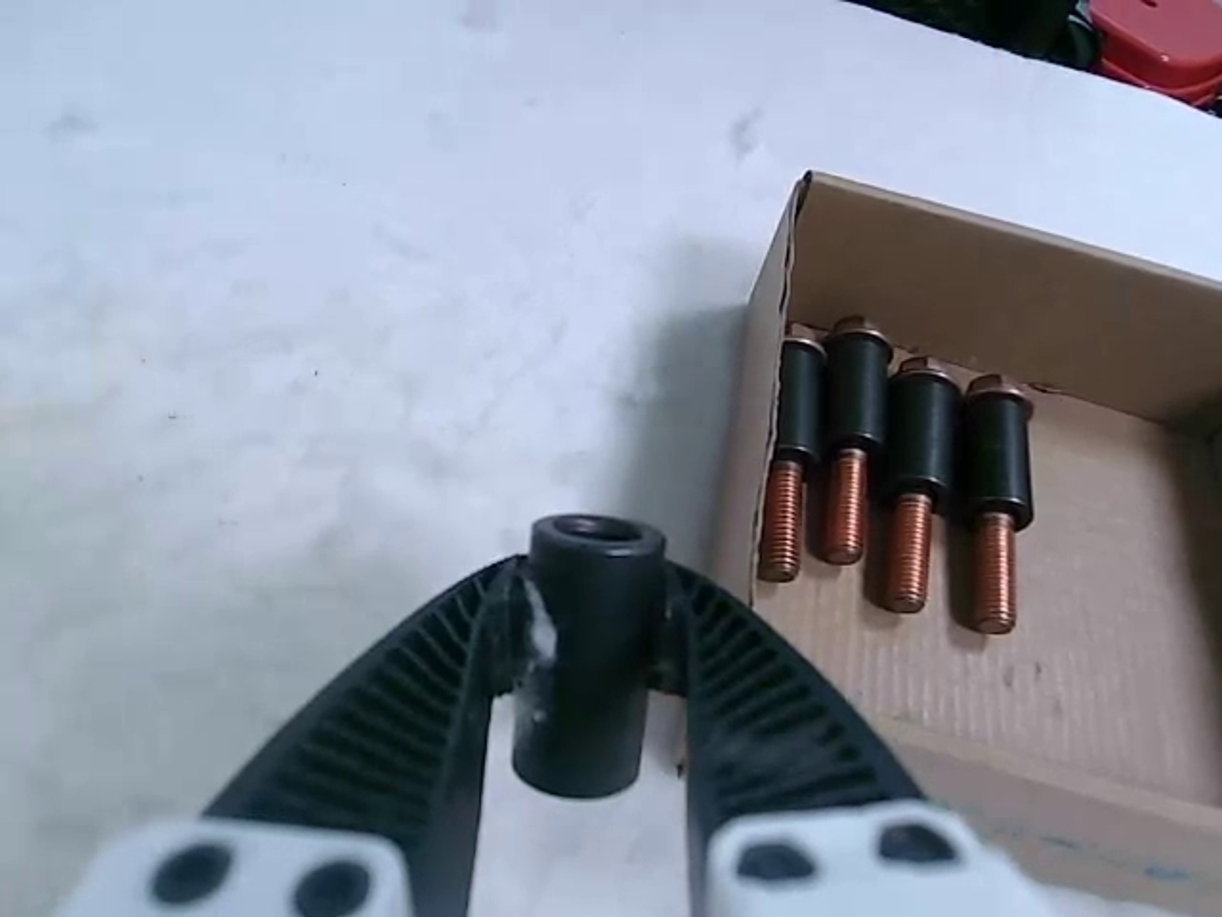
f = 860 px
In the depth comparison of the cardboard box and the upright black sleeve, the closer one is the upright black sleeve.
Measured end to end, the upright black sleeve is approximately 0.041 m.
The breadth of the upright black sleeve is about 0.018 m.
Between the cardboard box @ column 993, row 258 and the upright black sleeve @ column 583, row 698, the distance is 0.177 m.
